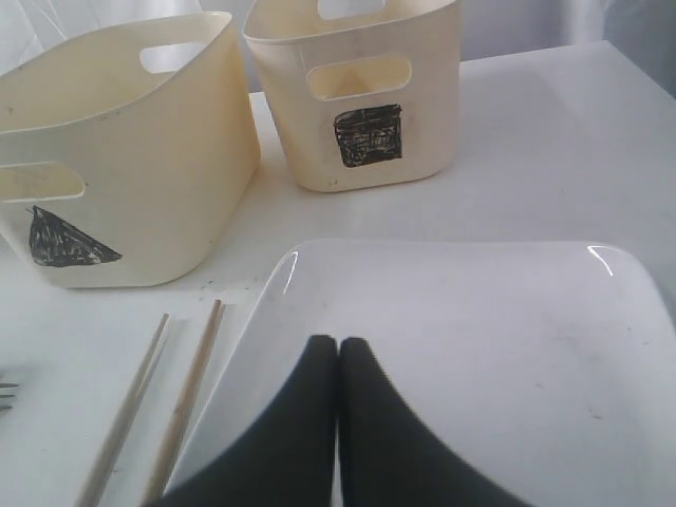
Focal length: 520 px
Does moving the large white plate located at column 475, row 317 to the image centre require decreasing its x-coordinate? Yes.
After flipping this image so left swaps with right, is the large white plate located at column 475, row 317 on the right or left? Left.
